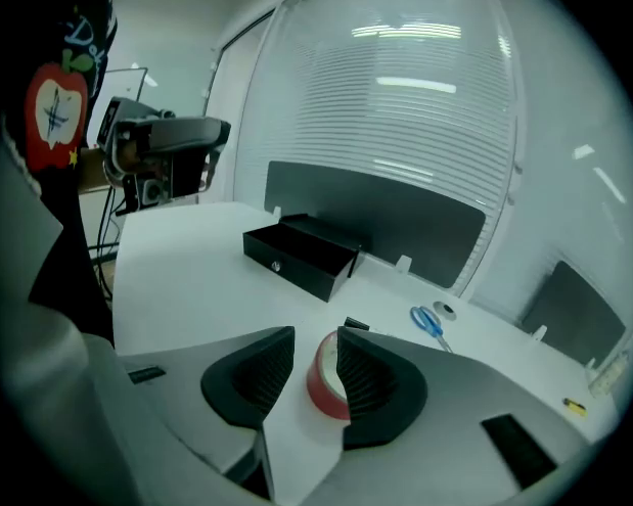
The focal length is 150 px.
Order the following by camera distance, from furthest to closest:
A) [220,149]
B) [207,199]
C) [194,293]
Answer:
[207,199] > [194,293] > [220,149]

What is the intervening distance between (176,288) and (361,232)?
485mm

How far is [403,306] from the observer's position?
0.983 feet

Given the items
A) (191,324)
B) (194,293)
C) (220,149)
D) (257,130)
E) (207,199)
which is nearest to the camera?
(220,149)

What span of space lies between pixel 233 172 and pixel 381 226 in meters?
0.925

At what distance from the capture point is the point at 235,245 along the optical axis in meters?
0.389

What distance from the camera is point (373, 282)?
1.197 ft

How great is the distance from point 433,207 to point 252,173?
837 mm

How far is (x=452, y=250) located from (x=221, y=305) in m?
0.537

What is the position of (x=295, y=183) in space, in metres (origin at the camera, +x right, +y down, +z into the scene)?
(-0.085, -0.273, 0.571)

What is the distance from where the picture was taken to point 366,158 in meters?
0.447

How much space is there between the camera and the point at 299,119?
0.529 m

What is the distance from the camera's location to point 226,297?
23.0cm

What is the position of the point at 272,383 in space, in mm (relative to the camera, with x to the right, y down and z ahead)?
(-25, 75, 71)

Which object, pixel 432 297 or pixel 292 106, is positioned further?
pixel 292 106

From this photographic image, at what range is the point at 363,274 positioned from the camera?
0.393 meters

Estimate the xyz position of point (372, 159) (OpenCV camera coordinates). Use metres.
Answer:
(0.182, -0.301, 0.437)

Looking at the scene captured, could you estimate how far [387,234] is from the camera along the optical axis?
433 mm

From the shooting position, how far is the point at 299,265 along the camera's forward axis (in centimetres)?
27.5

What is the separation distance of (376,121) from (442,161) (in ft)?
0.793

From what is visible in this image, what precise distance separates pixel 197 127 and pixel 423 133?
1.759 ft

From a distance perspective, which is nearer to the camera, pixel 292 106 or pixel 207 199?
pixel 292 106
